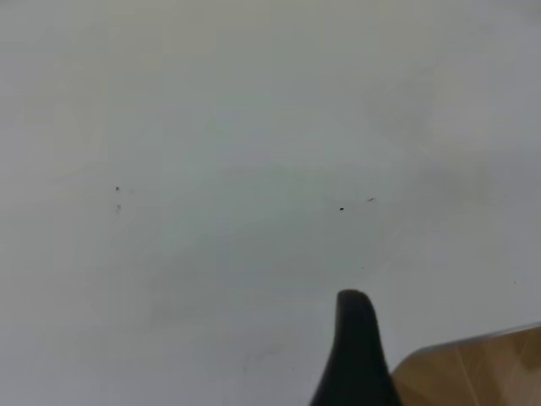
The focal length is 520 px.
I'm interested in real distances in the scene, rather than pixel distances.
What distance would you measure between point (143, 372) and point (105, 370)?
3.1cm

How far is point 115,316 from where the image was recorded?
1.434 ft

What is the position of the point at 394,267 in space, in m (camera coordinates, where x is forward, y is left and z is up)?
(0.446, -0.102, -0.050)

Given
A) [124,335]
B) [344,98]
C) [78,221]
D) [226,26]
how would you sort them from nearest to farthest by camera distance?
[124,335]
[78,221]
[344,98]
[226,26]

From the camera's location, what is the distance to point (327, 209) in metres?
0.473

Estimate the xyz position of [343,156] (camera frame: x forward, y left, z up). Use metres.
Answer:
(0.497, -0.065, 0.051)

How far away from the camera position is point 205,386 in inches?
16.13

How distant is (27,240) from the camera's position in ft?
1.545

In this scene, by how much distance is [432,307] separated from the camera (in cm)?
43.0

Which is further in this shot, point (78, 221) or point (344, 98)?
point (344, 98)

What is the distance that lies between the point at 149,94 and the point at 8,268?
21.6 centimetres

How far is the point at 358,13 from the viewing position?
581 millimetres

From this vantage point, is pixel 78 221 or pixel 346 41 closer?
pixel 78 221

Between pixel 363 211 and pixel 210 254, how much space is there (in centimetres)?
14.4

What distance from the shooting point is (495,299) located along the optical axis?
16.98 inches

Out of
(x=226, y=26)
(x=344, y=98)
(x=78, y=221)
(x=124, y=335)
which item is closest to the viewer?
(x=124, y=335)

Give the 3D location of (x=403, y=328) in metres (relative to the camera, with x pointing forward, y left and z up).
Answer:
(0.423, -0.104, -0.097)

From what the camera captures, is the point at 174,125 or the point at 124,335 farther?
the point at 174,125

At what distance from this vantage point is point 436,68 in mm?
540

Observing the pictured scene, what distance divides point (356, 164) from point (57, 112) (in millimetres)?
308

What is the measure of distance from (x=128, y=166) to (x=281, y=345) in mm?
226

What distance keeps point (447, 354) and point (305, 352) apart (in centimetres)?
11.2

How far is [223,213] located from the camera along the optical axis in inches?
18.72
